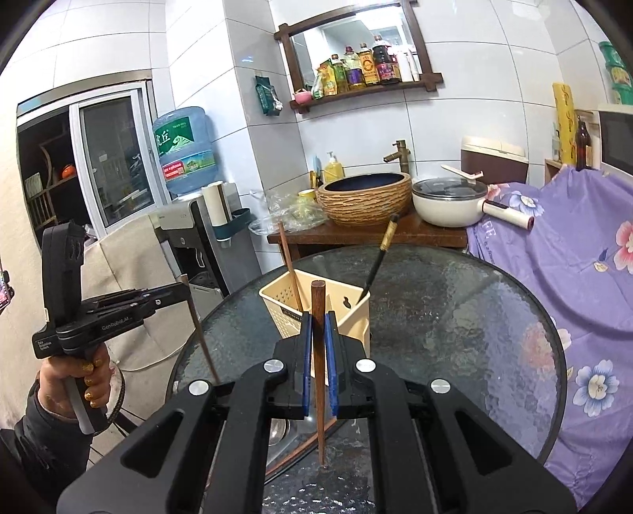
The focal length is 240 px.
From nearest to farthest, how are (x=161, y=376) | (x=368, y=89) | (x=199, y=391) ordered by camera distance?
(x=199, y=391) → (x=368, y=89) → (x=161, y=376)

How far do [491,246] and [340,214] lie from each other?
0.551 metres

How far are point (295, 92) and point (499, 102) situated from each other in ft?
3.292

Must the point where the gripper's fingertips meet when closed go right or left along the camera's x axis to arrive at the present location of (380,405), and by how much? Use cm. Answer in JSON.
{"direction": "right", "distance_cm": 1.7}

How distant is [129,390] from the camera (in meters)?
0.816

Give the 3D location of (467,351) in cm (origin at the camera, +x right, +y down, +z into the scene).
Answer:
(24.7, 15.8, 32.1)

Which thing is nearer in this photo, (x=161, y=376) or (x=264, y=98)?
(x=264, y=98)

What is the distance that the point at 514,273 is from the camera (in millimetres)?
538

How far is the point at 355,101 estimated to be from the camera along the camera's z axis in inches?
40.12

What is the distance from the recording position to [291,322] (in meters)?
0.306

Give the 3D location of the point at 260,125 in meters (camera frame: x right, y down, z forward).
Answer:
(-0.251, -0.582, 0.962)

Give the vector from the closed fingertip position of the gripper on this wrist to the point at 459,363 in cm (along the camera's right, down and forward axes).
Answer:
(22.5, 13.4, 17.8)

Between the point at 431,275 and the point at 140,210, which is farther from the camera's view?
the point at 140,210

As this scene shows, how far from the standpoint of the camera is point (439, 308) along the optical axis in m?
0.434

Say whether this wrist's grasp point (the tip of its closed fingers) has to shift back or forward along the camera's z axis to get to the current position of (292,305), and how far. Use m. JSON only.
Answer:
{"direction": "forward", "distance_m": 0.241}

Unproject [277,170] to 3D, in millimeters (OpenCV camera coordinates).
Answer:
(-182, -400, 1094)

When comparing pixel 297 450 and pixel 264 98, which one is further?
pixel 264 98

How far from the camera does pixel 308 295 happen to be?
367 millimetres

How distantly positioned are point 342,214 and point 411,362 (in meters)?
0.641

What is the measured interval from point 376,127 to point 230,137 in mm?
693

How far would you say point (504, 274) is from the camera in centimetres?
45.1

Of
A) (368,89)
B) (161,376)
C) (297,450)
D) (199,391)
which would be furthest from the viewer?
(161,376)

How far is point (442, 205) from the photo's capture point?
0.675m

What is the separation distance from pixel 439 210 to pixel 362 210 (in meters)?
0.272

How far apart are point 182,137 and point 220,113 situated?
220 millimetres

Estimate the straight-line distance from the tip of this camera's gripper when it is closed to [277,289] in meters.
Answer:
0.235

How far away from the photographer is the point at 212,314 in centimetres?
58.8
